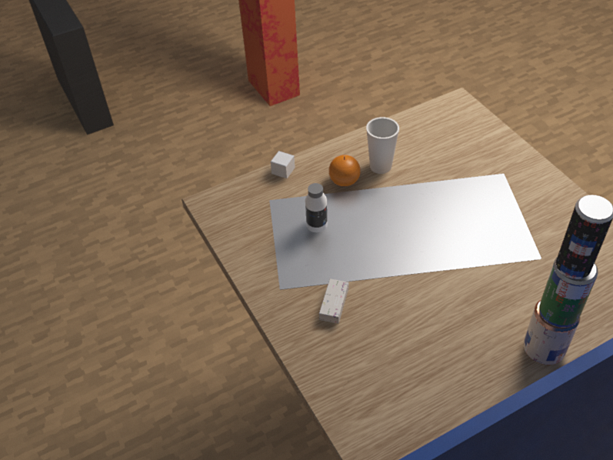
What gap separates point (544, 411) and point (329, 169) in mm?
731

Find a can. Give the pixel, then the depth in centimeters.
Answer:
(547, 339), 119.2 centimeters

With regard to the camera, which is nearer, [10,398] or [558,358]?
[558,358]

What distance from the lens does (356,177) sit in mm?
1533

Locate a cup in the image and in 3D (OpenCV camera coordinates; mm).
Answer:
[381,145], at (160, -179, 1513)

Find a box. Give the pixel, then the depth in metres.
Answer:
(334, 301), 1.332 metres

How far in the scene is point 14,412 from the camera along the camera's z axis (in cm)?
206.7

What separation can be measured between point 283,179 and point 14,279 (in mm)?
1267

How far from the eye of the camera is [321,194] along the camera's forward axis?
1.411 metres

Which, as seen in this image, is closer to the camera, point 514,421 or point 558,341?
point 514,421

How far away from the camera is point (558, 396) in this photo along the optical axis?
38.09 inches

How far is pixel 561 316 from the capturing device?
3.752 feet

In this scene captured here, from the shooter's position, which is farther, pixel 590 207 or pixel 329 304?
pixel 329 304

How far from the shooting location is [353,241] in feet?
4.776

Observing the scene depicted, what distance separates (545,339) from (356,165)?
549mm

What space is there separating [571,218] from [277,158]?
726mm

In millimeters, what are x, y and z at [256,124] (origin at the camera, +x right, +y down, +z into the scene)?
(-203, -429, 2891)

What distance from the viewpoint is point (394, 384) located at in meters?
1.235

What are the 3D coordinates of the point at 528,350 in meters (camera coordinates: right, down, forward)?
(0.389, 0.211, 1.249)

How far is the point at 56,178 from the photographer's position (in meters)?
2.725
